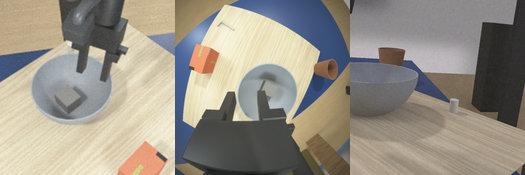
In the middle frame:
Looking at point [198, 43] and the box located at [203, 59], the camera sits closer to the box located at [203, 59].
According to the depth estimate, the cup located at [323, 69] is 25.7 cm from the camera.
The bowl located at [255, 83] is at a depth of 28.7 cm.
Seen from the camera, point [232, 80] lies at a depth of 27.8 cm.
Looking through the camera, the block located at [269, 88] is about 26.3 cm away.
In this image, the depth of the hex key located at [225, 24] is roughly 23.3 cm.
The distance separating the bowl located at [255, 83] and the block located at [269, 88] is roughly 5.1 cm.
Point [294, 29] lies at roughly 28.1 cm from the camera.
